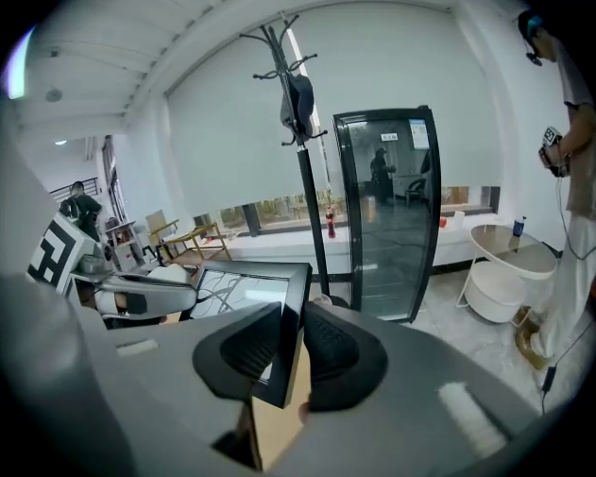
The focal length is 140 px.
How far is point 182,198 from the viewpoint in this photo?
1.42m

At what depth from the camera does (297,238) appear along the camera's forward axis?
1.18 metres

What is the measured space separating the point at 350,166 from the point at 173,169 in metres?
1.93

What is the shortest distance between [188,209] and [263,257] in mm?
1206

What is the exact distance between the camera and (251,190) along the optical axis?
1.18 m

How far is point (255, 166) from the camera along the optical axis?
1076mm

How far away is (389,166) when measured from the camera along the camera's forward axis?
1.324 feet

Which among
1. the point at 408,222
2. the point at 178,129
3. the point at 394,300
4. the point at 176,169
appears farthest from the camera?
the point at 176,169

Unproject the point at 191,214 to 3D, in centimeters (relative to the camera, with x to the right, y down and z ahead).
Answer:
(-132.3, -28.1, 151.0)

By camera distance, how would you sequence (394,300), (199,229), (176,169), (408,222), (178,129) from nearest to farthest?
(408,222) → (394,300) → (199,229) → (178,129) → (176,169)

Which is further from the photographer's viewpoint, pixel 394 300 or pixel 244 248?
pixel 244 248

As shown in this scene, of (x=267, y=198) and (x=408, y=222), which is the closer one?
(x=408, y=222)

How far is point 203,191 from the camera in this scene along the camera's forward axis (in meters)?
1.31

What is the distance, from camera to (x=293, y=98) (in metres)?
0.43

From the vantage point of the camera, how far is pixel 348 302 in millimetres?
907

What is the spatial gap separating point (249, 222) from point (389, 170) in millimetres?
1246

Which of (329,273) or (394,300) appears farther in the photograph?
(329,273)

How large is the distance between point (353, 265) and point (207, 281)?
0.55m

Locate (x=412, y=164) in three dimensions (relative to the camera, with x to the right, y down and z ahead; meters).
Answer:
(0.393, -0.247, 0.378)

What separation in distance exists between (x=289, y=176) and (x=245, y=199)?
47.7cm

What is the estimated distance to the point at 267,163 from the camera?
1.04 m

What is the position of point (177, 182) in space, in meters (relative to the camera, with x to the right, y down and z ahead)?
(-1.444, -0.651, 1.321)

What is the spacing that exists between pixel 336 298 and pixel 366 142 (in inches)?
35.39
